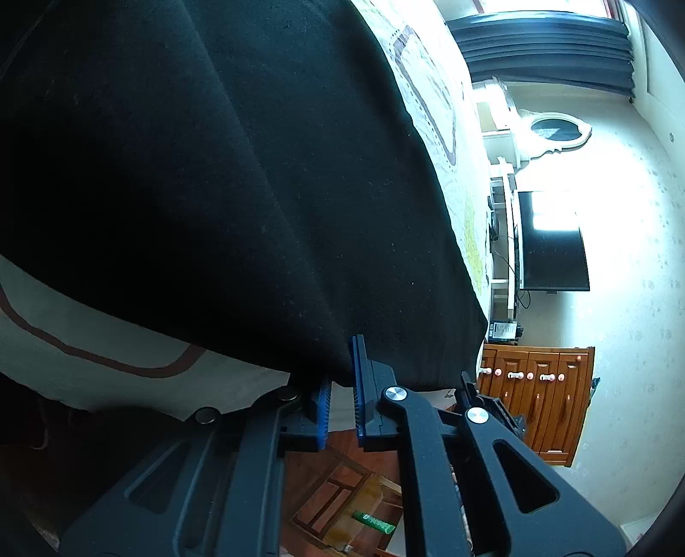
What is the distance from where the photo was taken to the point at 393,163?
15.8 cm

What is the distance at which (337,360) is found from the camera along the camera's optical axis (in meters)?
0.092

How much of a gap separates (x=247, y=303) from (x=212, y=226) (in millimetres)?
23

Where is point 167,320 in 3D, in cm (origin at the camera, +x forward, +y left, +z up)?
(7.1, 5.6, -1.3)

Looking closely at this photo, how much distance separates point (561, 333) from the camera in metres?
1.294

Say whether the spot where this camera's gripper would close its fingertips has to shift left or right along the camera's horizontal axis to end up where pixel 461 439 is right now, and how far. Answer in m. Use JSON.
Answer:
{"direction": "right", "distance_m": 0.035}

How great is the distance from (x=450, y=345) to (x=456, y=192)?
0.223 meters

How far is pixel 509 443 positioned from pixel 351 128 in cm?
15.3

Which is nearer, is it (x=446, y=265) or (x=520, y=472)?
(x=520, y=472)

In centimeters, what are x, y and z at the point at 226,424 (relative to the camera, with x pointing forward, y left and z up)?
(6.5, 3.4, -4.4)

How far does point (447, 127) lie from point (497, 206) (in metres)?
1.794

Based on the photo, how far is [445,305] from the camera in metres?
0.254

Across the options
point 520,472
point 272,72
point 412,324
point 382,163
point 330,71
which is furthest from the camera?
point 412,324

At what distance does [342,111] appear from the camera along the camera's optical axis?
4.76 inches

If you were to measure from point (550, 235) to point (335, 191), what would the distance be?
192.9cm

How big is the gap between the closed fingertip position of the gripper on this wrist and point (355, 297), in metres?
0.028

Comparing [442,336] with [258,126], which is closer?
[258,126]

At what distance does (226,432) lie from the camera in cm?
6.3

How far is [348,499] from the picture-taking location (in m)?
0.513

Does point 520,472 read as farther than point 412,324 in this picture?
No

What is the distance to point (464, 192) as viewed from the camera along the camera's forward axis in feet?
1.350

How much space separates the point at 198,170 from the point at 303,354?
63 mm

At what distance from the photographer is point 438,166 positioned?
28.3 cm

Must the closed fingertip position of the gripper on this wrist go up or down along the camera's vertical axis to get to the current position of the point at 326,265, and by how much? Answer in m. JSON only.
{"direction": "up", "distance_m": 0.041}

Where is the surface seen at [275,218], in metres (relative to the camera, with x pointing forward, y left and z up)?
(0.066, 0.017, 0.016)

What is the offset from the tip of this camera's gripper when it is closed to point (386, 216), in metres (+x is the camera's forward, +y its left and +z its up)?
(0.028, -0.028, 0.073)

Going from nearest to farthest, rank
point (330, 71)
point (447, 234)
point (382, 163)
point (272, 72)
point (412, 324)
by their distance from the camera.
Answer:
point (272, 72) < point (330, 71) < point (382, 163) < point (412, 324) < point (447, 234)
